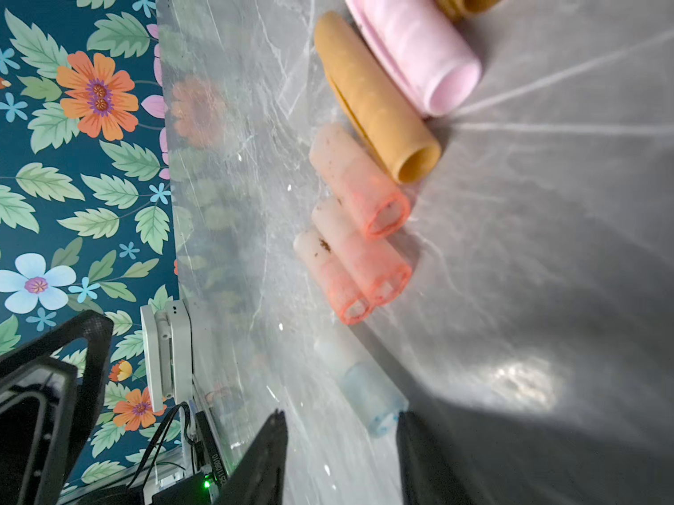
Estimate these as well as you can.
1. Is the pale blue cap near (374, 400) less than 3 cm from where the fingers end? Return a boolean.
true
